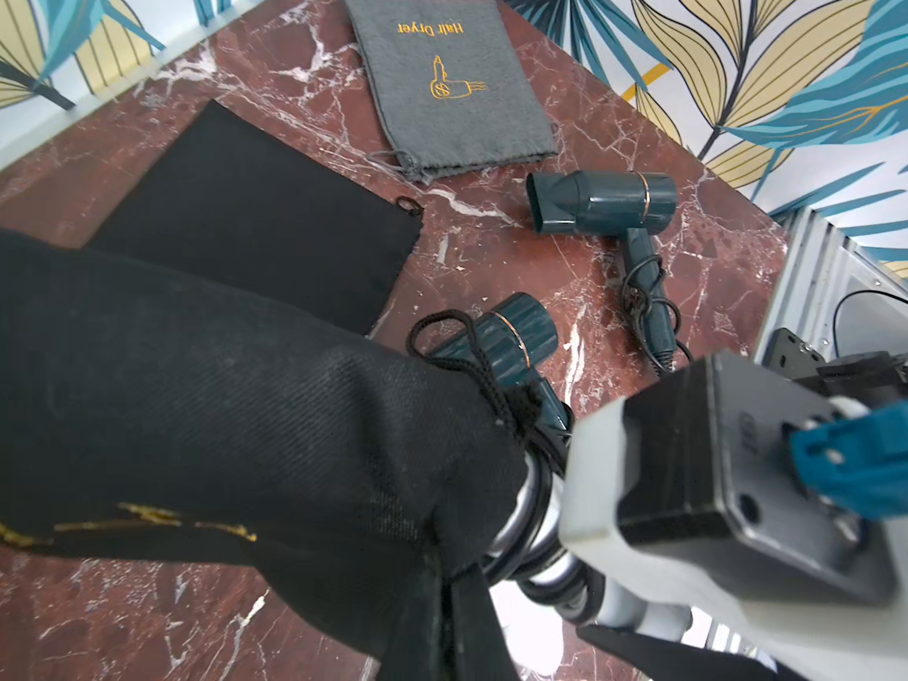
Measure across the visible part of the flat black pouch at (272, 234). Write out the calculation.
Real size ≈ 25.1 cm
Edge pixels: (146, 171), (390, 293)
Size in the image = √((390 − 146)² + (293 − 171)²) = 273 px
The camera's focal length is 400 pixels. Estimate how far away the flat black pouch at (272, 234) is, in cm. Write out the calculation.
Depth = focal length × real size / size in the image = 400 × 25.1 / 273 = 36.8 cm
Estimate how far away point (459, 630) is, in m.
0.066
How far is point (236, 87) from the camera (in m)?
0.426
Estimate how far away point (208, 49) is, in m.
0.432
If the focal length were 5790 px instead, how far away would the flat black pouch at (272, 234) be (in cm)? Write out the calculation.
Depth = focal length × real size / size in the image = 5790 × 25.1 / 273 = 532.3 cm
